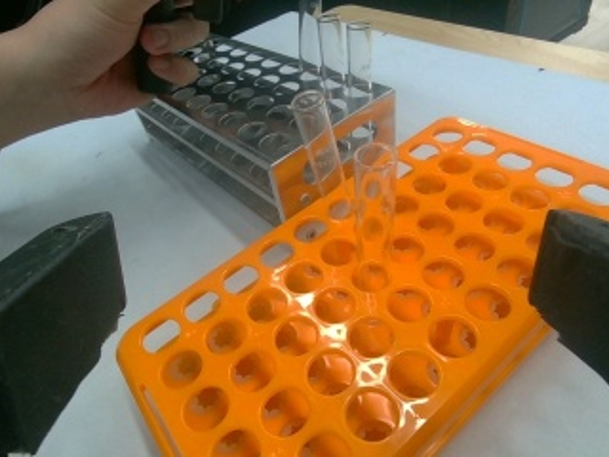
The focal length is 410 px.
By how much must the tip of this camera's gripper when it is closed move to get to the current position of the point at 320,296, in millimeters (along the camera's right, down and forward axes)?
(1, 22, 76)

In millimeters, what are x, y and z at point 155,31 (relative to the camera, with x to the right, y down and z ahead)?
(-94, -124, 256)

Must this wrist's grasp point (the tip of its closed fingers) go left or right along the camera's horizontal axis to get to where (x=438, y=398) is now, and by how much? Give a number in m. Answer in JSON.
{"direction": "right", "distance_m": 0.041}

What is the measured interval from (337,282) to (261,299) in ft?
0.121

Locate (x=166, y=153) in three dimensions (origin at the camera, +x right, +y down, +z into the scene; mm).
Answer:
(-134, -73, 399)

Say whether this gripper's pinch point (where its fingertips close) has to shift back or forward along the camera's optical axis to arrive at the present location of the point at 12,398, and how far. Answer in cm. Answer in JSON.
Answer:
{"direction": "back", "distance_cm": 5.6}

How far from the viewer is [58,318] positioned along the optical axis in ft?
0.216

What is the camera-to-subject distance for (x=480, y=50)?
0.482 metres

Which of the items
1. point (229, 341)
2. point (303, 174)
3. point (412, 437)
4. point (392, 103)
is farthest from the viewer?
point (392, 103)

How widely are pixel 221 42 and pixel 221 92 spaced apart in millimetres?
100

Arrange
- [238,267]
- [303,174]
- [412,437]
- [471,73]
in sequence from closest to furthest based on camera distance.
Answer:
[412,437] → [238,267] → [303,174] → [471,73]

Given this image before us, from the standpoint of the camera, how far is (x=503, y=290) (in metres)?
0.174

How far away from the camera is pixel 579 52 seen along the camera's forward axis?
17.40 inches

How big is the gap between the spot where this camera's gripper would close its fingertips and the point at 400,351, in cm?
7.2

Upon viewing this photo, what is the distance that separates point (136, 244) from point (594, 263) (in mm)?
299

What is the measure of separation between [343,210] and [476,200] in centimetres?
6.9

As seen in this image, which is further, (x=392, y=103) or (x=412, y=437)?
(x=392, y=103)

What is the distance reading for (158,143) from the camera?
416 mm

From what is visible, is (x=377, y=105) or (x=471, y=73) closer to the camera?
(x=377, y=105)

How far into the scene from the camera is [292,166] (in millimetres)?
236

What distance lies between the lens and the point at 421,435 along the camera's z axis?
0.142m

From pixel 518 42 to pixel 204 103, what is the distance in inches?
15.31

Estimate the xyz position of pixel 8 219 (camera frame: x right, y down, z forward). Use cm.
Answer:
(-26.8, -0.8, 36.5)

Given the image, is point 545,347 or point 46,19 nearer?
point 545,347

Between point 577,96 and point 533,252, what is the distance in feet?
0.778

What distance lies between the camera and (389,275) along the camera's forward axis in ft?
0.624

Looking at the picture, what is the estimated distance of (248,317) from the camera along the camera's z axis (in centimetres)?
18.6
